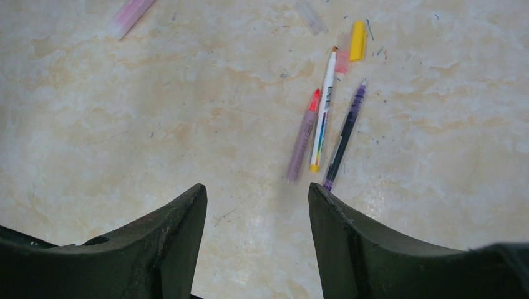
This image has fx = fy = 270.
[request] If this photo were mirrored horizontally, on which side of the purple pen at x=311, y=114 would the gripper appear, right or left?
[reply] Right
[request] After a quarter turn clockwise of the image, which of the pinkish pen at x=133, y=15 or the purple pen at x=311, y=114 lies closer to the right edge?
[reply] The pinkish pen
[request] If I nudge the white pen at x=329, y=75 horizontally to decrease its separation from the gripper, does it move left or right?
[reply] Left
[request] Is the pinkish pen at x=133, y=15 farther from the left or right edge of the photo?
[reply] Right
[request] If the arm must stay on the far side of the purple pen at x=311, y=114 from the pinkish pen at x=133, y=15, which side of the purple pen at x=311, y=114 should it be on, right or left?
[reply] Right
